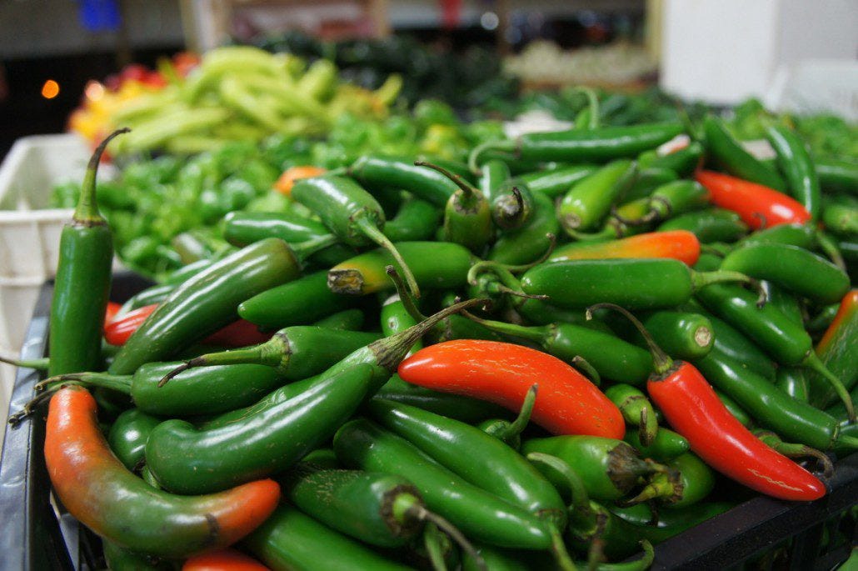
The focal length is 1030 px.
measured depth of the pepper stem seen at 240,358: 0.394 m
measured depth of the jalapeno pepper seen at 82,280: 0.460 m
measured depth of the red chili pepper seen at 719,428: 0.413 m
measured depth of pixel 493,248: 0.480 m
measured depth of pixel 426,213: 0.498 m
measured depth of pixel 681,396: 0.415 m
